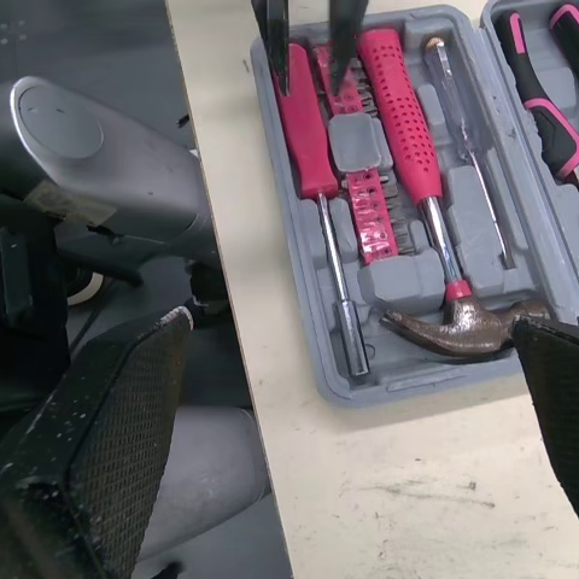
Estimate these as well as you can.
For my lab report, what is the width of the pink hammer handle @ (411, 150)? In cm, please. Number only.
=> 2.0
